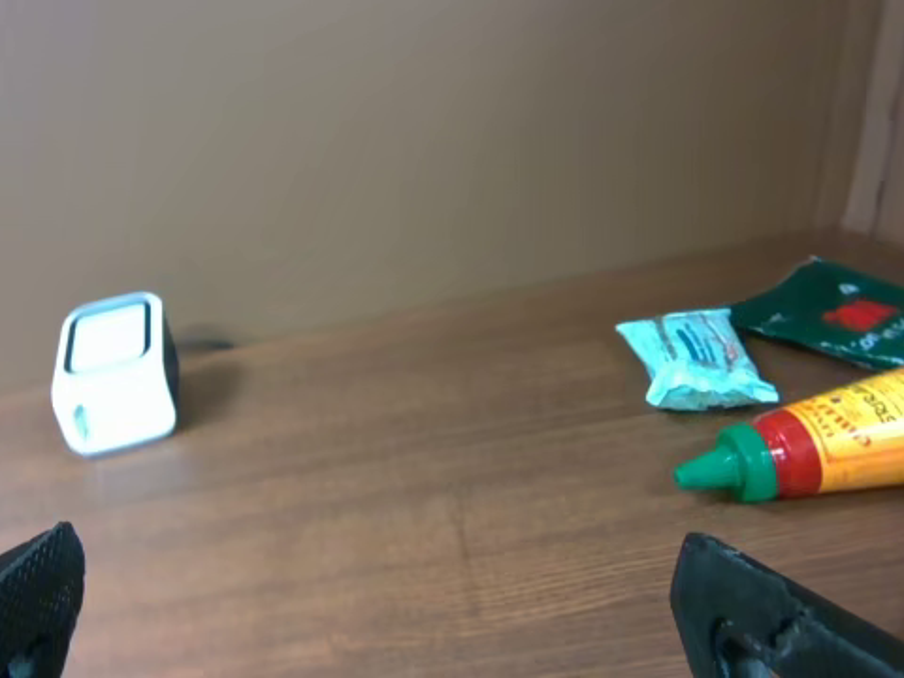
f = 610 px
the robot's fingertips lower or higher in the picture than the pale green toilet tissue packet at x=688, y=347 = Lower
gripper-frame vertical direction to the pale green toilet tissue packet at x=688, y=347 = Down
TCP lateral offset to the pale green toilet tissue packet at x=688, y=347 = Right: 21.1 cm
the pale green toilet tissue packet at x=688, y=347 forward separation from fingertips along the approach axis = 30.7 cm
